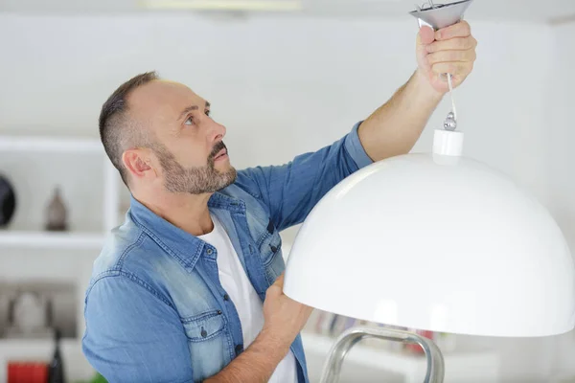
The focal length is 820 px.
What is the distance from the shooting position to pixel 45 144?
10.9 feet

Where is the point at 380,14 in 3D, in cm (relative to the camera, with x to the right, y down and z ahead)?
(39, -75, 346)

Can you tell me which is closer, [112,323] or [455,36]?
[455,36]

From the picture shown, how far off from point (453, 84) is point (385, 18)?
8.13 feet

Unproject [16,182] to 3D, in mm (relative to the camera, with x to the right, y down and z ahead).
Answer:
(-1186, -40, 3600)

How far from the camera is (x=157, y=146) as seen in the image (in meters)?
1.53

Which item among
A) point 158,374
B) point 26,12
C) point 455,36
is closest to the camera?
point 455,36

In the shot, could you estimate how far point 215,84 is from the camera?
357cm

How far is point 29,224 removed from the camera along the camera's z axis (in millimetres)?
3600

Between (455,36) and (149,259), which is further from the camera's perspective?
(149,259)

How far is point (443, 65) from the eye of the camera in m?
1.11

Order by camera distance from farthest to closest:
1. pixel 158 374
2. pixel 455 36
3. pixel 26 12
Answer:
pixel 26 12
pixel 158 374
pixel 455 36

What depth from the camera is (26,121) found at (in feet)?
11.9

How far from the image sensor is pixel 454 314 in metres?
0.78

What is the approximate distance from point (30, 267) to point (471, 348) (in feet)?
6.38

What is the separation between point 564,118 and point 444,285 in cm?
291

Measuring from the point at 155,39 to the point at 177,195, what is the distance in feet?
7.15

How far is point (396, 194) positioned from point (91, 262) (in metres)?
2.96

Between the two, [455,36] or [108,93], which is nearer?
[455,36]

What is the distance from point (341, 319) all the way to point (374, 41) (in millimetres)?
1203

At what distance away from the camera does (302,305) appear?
1.32 metres

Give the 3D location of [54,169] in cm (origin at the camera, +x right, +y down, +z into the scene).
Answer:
(-103, -9, 362)

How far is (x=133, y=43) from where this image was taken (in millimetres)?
3578
